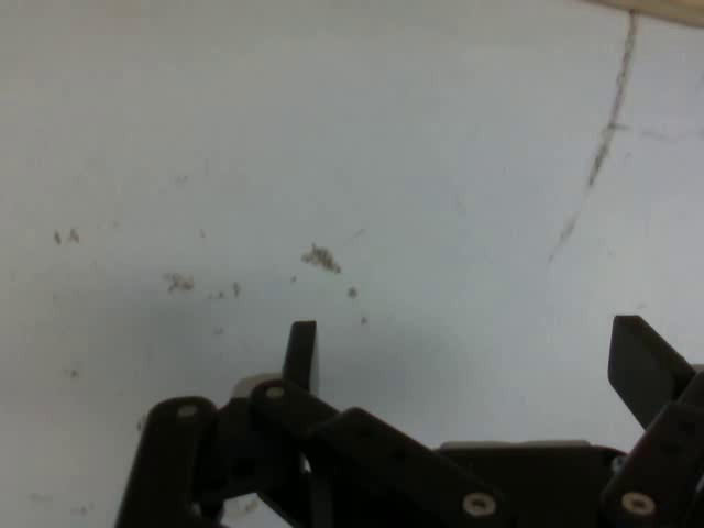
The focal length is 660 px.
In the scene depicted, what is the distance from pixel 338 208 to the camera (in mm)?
291

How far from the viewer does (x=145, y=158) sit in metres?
0.289

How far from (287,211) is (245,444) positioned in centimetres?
16.8

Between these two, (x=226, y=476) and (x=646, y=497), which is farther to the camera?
(x=226, y=476)

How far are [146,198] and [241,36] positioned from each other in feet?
0.277

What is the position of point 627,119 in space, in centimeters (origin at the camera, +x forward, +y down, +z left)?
(30.6, -6.6, -12.5)

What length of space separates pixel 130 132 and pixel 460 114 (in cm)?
14.6

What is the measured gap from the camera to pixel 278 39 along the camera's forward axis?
300mm

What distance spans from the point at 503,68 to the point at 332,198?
0.100 m

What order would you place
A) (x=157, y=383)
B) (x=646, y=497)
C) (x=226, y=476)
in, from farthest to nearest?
(x=157, y=383)
(x=226, y=476)
(x=646, y=497)

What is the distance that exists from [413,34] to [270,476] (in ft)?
0.761

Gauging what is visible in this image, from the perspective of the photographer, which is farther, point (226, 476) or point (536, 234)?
point (536, 234)

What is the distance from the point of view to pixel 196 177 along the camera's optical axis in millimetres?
289

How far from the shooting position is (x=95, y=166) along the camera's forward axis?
0.944 feet

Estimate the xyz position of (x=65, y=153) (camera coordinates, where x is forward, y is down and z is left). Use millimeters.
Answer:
(288, -47, 123)

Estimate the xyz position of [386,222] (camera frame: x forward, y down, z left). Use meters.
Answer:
(0.291, -0.018, -0.015)

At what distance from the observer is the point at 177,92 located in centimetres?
29.5

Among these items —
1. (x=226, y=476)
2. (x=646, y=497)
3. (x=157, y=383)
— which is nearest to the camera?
(x=646, y=497)

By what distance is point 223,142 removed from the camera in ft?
0.959

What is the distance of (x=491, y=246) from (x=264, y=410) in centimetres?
18.5

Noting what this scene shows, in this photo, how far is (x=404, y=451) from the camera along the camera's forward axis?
0.108m

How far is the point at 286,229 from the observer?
28.7 centimetres
